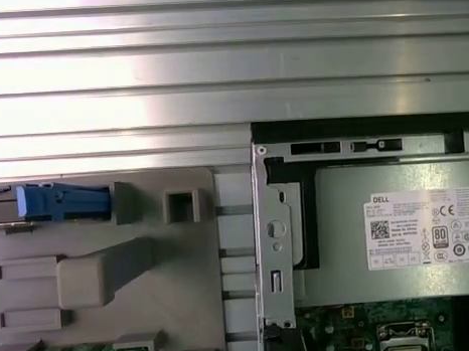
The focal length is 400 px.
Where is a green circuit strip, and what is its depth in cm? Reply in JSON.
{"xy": [93, 350], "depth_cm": 34.9}
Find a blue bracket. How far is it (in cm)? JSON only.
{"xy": [56, 202], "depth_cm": 24.4}
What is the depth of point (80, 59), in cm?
38.0
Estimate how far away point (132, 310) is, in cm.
36.6
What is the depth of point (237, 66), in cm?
38.3
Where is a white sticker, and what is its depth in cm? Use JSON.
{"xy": [442, 226], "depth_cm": 22.2}
